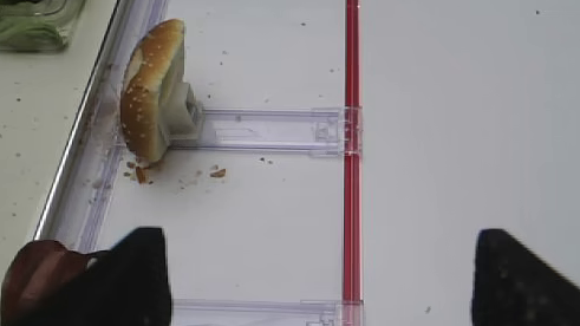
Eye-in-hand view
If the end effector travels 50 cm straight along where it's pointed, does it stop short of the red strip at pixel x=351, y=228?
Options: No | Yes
No
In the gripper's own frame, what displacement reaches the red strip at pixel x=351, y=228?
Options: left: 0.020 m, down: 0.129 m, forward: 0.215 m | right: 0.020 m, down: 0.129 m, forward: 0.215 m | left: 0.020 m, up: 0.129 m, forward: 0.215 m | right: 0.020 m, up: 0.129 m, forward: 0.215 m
right: 0.020 m, down: 0.129 m, forward: 0.215 m
